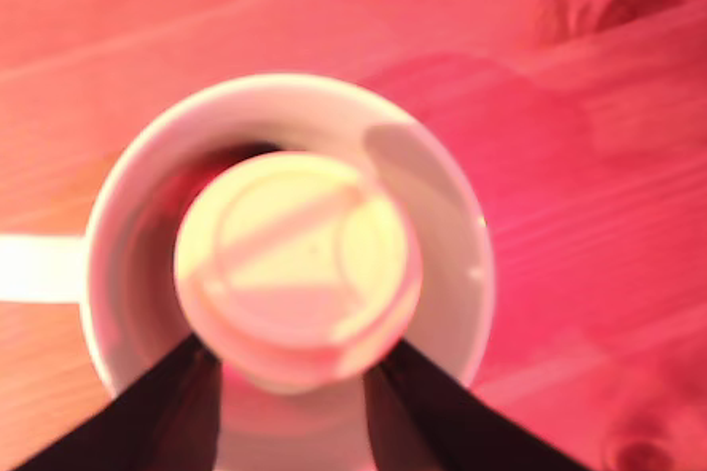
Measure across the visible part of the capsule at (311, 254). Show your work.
True size ≈ 3.3 cm
Edges: (215, 351), (378, 188)
Apparent size = √((378 - 215)² + (351 - 188)²) = 231 px
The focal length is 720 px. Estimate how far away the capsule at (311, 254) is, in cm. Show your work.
Distance from the camera = focal length · true size / apparent size = 720 · 3.3 / 231 = 10.3 cm
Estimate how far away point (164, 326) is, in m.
0.18
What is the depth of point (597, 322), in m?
0.23
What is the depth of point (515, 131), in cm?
23.1
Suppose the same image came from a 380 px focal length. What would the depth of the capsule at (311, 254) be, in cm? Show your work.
Distance from the camera = focal length · true size / apparent size = 380 · 3.3 / 231 = 5.4 cm
